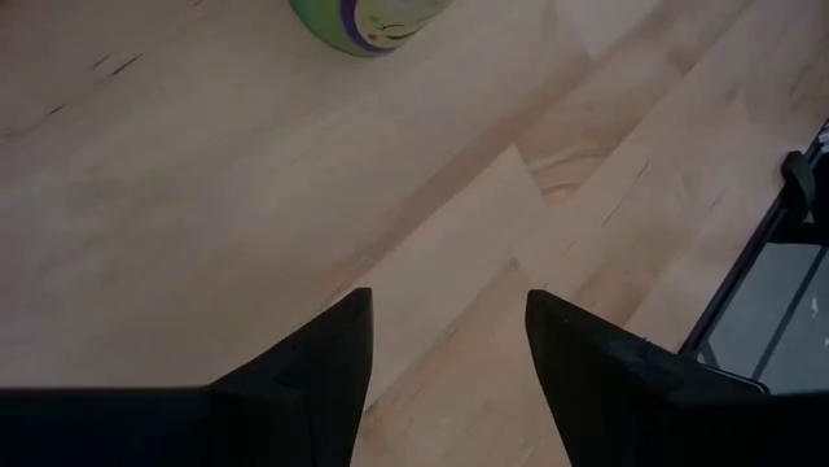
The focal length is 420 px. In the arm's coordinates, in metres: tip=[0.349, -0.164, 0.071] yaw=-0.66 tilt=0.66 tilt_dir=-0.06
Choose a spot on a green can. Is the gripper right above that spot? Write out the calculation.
Green can: at (367, 26)
Where the gripper would land: (345, 285)
Gap right in the image ≈ -0.003 m
Gap up in the image ≈ 0.094 m
Image right, in the arm's axes = (cos(yaw), sin(yaw)) = (cos(-0.66), sin(-0.66)) = (0.790, -0.613)
Image up, in the arm's axes = (-sin(yaw), cos(yaw)) = (0.613, 0.790)
Move = gap right × image right + gap up × image up = -0.003 × (0.790, -0.613) + 0.094 × (0.613, 0.790) = (0.055, 0.076) m
Target = tip + move = (0.349, -0.164) + (0.055, 0.076) = (0.404, -0.088) m
Distance to move = √(0.055² + 0.076²) = 0.094 m
Lined up (within 0.02 m)? 0.094 ≥ 0.02, so no
